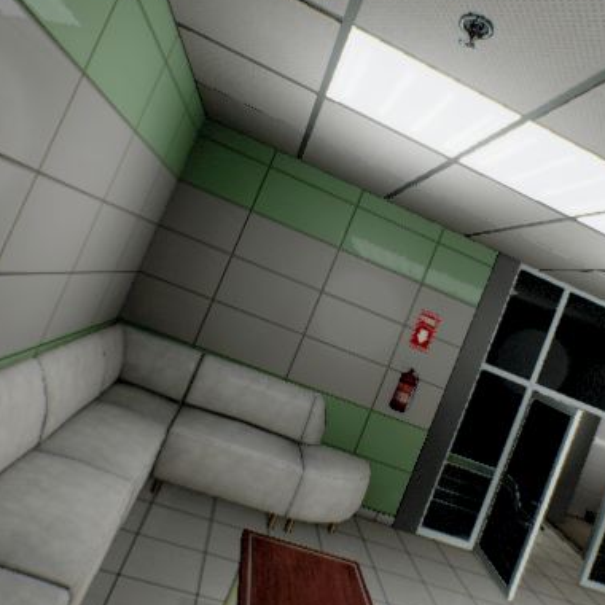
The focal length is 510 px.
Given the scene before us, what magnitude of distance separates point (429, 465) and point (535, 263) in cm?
255

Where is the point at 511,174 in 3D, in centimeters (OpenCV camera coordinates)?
(140, -85, 319)

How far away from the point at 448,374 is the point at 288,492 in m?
2.20

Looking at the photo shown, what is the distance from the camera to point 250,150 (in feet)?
17.4

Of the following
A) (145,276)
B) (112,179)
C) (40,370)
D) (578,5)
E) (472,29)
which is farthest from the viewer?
(145,276)

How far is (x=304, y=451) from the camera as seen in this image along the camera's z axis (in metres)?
5.02

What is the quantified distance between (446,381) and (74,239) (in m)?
4.03

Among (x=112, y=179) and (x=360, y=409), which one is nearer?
(x=112, y=179)

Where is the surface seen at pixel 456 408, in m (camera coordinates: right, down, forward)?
(1.77, 1.20, 5.63)

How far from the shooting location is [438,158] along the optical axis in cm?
350

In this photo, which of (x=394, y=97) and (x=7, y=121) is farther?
(x=394, y=97)

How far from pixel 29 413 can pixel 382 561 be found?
3.37m

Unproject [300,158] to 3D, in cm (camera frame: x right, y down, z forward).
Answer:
(1, -151, 530)

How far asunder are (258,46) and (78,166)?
1.22m

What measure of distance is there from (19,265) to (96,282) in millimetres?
1383

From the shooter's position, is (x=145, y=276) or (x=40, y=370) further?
(x=145, y=276)

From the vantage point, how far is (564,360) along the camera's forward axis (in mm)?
5767

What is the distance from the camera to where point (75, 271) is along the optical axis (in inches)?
139

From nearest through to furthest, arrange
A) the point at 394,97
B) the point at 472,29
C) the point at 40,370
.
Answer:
the point at 472,29, the point at 394,97, the point at 40,370

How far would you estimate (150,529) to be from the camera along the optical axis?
4.02 m

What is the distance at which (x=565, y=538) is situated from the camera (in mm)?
7579

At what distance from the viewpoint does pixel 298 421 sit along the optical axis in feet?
17.1

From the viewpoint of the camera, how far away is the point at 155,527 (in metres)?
4.06
